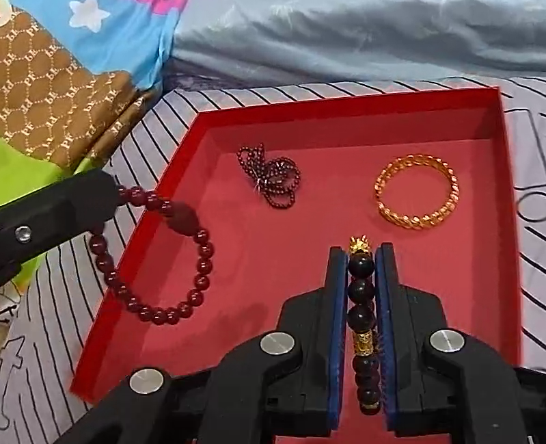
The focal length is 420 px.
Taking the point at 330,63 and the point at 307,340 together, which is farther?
the point at 330,63

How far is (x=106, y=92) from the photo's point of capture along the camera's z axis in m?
0.466

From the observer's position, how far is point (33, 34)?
441mm

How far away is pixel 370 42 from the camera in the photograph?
0.417m

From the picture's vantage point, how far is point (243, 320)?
272 millimetres

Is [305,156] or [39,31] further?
[39,31]

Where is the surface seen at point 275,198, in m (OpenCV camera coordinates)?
(0.002, -0.018, 0.322)

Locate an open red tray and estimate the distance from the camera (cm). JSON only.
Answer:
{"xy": [470, 106], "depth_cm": 25.7}

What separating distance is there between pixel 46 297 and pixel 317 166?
28.3cm

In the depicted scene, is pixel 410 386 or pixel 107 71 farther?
pixel 107 71

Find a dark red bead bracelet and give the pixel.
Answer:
(169, 270)

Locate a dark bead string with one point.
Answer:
(272,172)

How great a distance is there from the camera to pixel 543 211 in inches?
8.90

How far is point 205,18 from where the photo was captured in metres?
0.502

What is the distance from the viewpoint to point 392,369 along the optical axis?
0.078 metres

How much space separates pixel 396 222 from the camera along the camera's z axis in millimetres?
265

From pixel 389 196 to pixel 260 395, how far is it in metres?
0.230

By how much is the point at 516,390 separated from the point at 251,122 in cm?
29.9

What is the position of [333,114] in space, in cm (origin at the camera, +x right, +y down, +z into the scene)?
(4.4, -7.8, 30.1)

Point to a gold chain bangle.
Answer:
[416,192]

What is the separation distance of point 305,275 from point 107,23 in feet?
1.512
